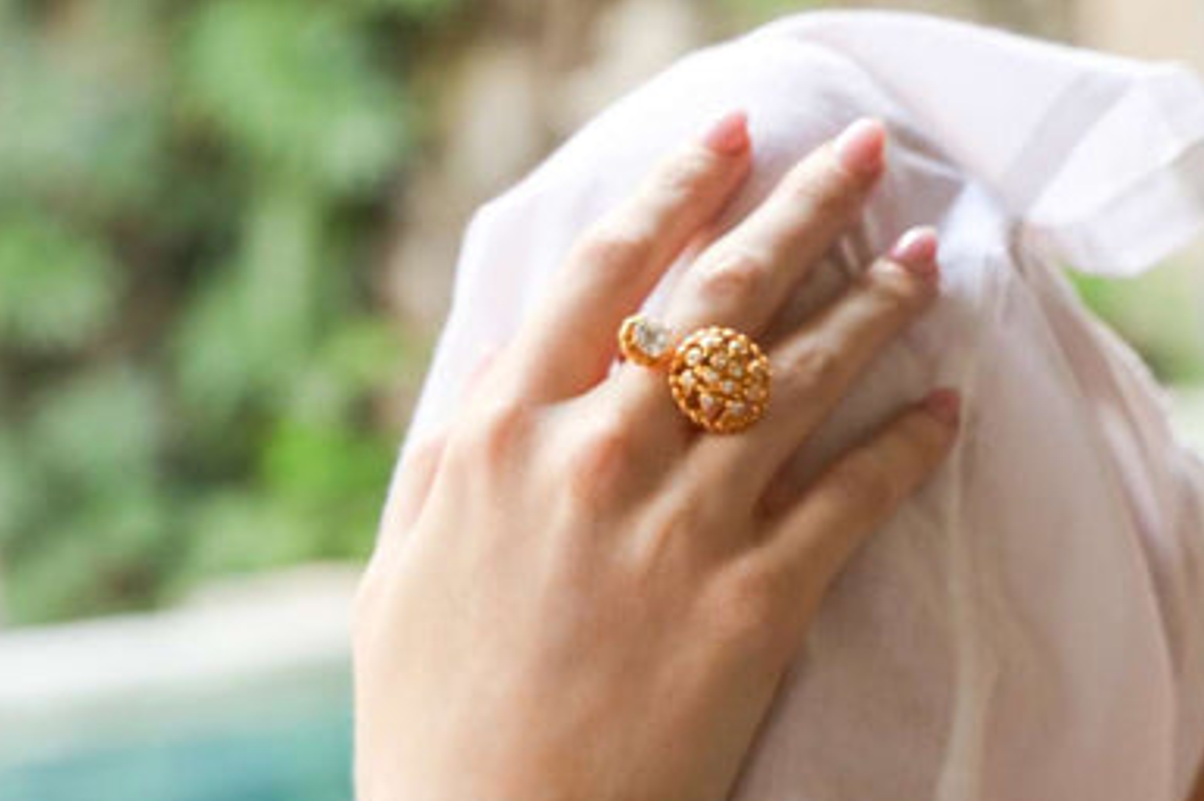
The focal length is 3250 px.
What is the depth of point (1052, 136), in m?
0.680
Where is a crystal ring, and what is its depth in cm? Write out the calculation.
Position in the image: (705, 370)
Endpoints: (620, 326), (767, 405)
Size in the image = √((767 − 620)² + (405 − 326)²) = 167 px
Actual size ≈ 3.3 cm
Distance from the camera = focal length × actual size ÷ size in the image = 3250 × 3.3 ÷ 167 = 64.2 cm
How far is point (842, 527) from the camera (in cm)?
63.9
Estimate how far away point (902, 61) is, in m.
0.685
